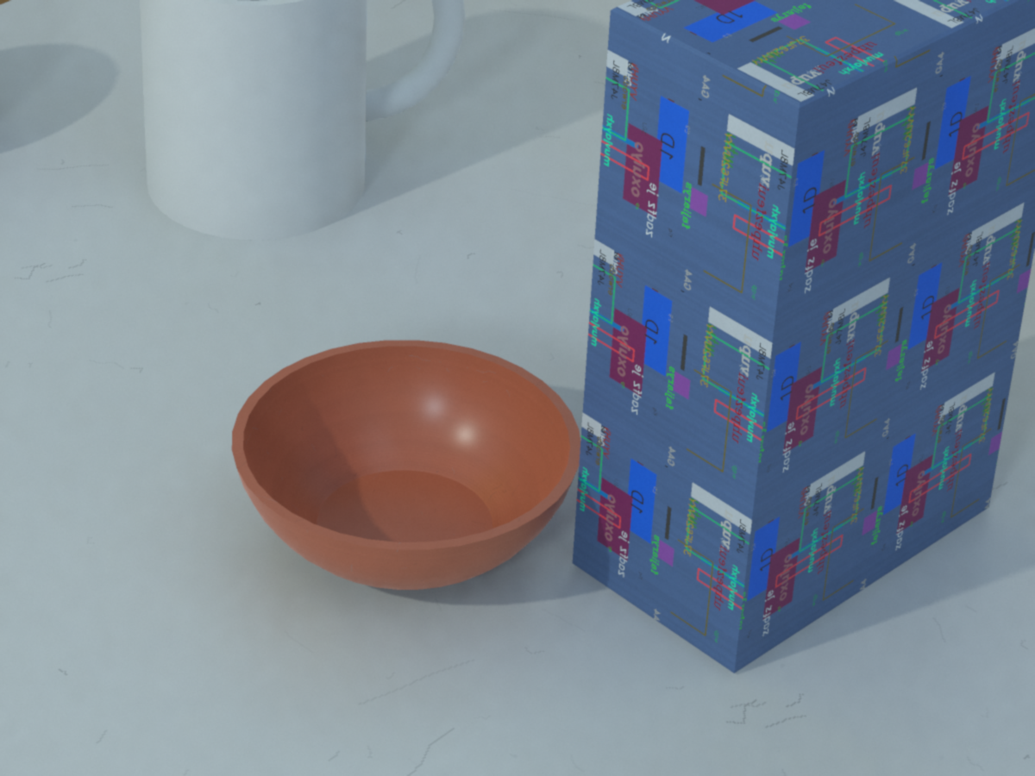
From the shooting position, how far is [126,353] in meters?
0.83

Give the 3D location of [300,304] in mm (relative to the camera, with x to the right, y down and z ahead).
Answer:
(-65, -25, 852)

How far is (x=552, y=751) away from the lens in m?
0.70

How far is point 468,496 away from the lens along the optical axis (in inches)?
30.44

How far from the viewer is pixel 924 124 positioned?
668mm

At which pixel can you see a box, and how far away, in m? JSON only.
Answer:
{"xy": [799, 300], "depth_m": 0.664}

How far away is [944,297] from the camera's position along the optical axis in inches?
28.05

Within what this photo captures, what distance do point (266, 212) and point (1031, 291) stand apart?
236 millimetres

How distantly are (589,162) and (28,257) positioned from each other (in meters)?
0.18

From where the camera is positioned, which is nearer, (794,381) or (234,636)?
(794,381)

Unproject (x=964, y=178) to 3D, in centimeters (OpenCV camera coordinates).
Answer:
(10.9, -5.1, 69.3)

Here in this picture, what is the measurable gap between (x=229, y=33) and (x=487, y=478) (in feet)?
0.53

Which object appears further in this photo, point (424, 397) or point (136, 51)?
point (136, 51)

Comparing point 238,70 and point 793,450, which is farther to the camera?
point 238,70

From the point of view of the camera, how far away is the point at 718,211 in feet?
2.17

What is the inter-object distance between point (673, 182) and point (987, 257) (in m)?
0.10

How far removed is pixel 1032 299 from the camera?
2.856 ft

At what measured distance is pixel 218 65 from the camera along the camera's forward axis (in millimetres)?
844
